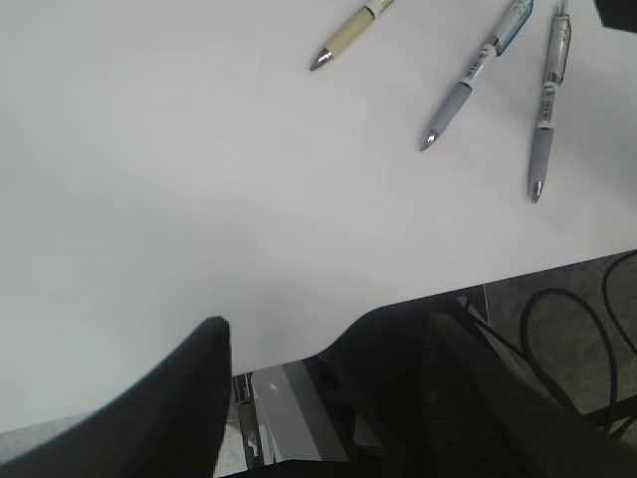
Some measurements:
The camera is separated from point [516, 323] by 134 cm.
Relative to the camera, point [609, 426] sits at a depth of 51 cm.
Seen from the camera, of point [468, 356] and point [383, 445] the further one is point [383, 445].
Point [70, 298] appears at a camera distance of 31 cm.
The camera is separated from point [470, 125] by 36 cm.
